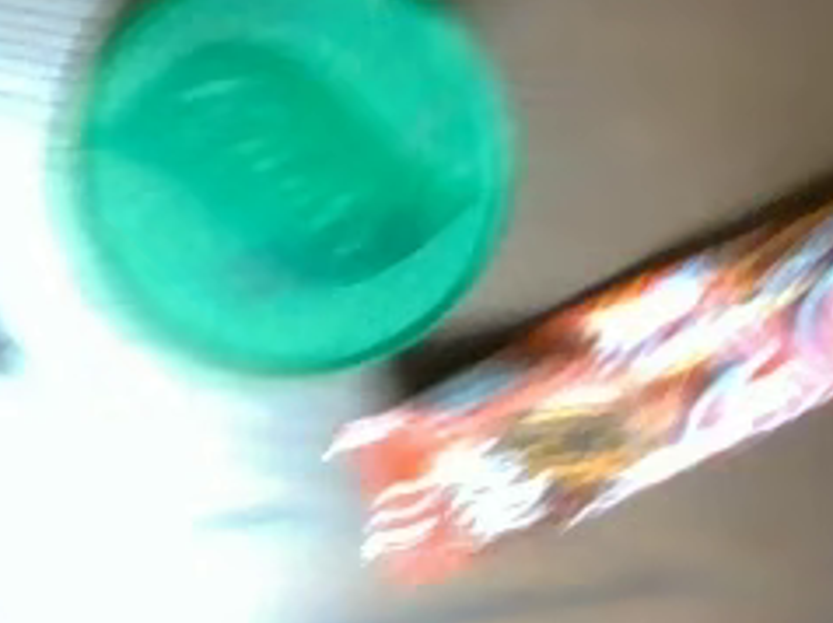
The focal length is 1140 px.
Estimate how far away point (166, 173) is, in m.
0.151
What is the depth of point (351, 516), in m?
0.286
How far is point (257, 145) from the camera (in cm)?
15.1
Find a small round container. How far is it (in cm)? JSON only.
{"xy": [285, 180], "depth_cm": 15.2}
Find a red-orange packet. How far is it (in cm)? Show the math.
Location: (691, 358)
Endpoints: (692, 256), (770, 428)
Apparent span = sqrt((770 - 692)**2 + (428 - 256)**2) = 189 px
Actual span ~ 4.1 cm
Depth = focal length * actual span / apparent span = 1140 * 4.1 / 189 = 24.7 cm
